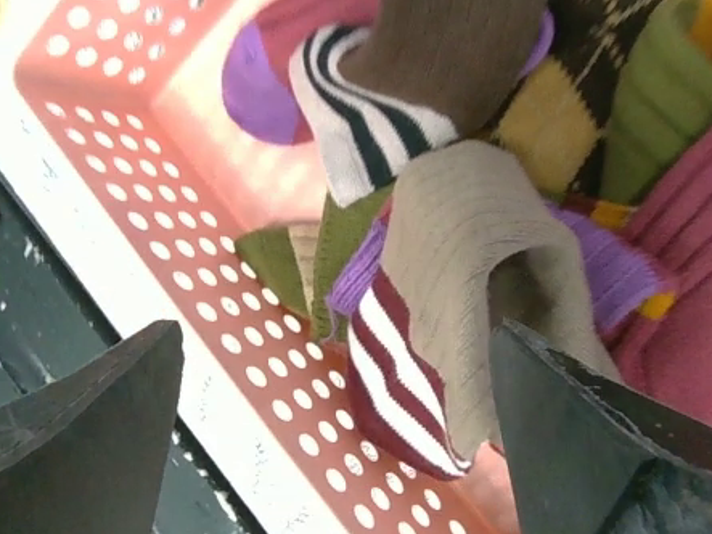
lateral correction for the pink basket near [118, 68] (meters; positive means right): -0.096
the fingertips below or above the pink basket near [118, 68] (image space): below
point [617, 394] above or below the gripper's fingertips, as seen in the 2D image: below
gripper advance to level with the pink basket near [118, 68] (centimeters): 17.5
